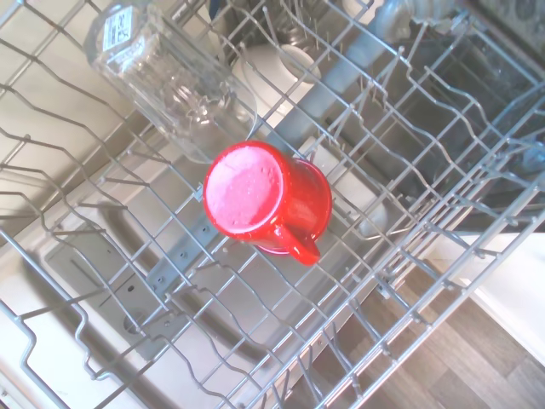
Jaw opening for the red mug, in cm? Answer: Roughly 7.1 centimeters
How long does the red mug measure from end to end, in cm? Answer: Roughly 11.3 centimeters
How far is the red mug from where the picture was taken, in cm? Answer: Roughly 38.3 centimeters
